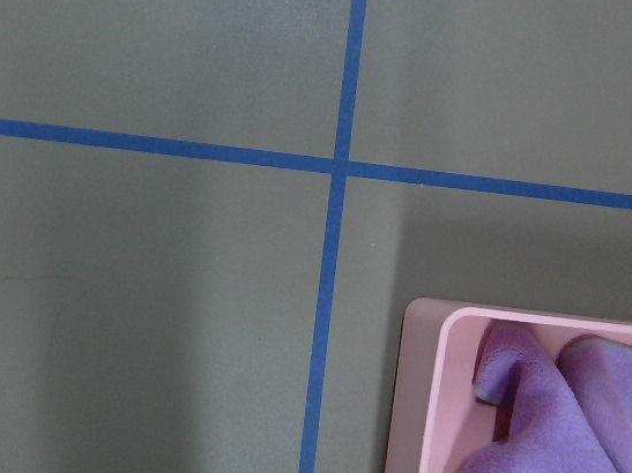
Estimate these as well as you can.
Could you estimate how far point x=56, y=297 is from the camera? Approx. 34.1 cm.
From the camera's point of view, is point x=455, y=358 more than 66 cm away? Nope.
how far is it point x=500, y=163 to point x=56, y=297 Approx. 30.5 cm.
Work out how far point x=218, y=470 is from the camera's viewpoint. Approx. 35.3 cm.
